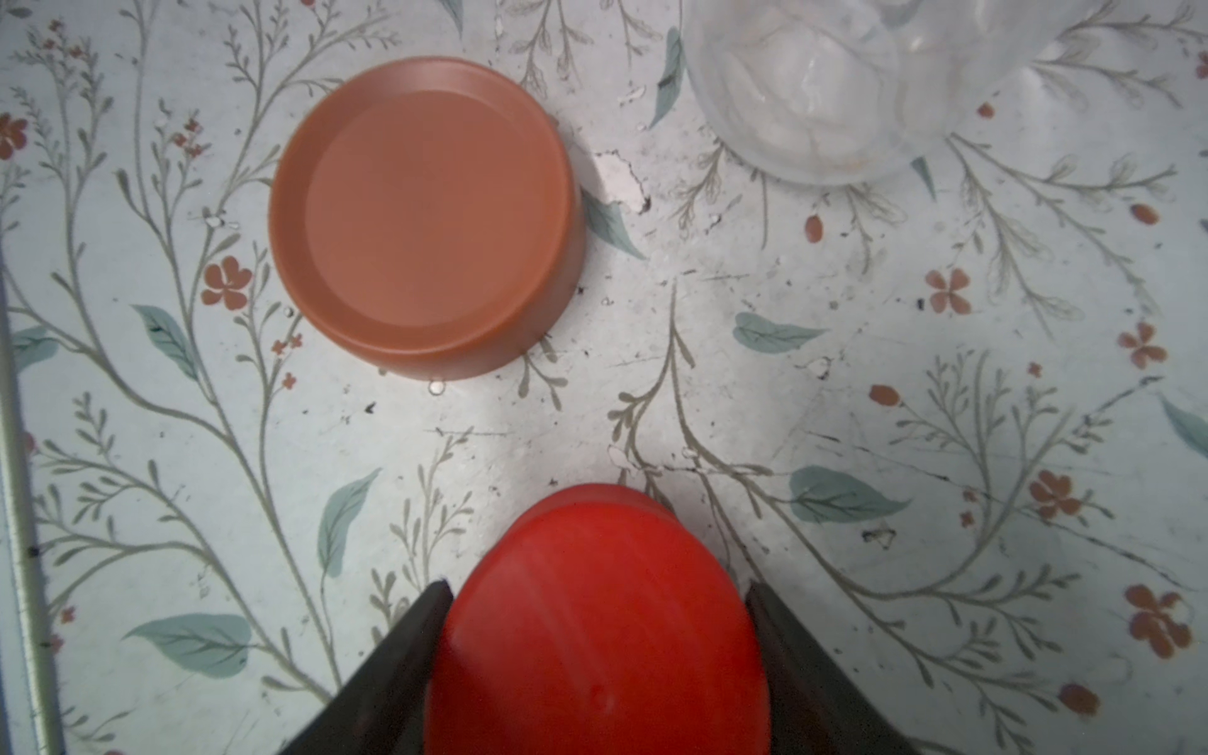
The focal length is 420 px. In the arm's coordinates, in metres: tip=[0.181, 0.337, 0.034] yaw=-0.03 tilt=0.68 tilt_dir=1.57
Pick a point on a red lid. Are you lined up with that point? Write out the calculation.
Red lid: pixel (596, 627)
Where the gripper would land, going straight down: (602, 610)
Gap right in the image ≈ -0.001 m
Gap up in the image ≈ 0.002 m
Image right, in the arm's axes = (cos(yaw), sin(yaw)) = (cos(-0.03), sin(-0.03)) = (1.000, -0.030)
Image up, in the arm's axes = (-sin(yaw), cos(yaw)) = (0.030, 1.000)
Move = gap right * image right + gap up * image up = -0.001 * (1.000, -0.030) + 0.002 * (0.030, 1.000) = (-0.001, 0.002) m
New position = tip + move = (0.181, 0.337) + (-0.001, 0.002) = (0.180, 0.339) m
Length of the move = sqrt((-0.001)^2 + 0.002^2) = 0.002 m
Lined up (within 0.02 m)? 0.002 < 0.02, so yes
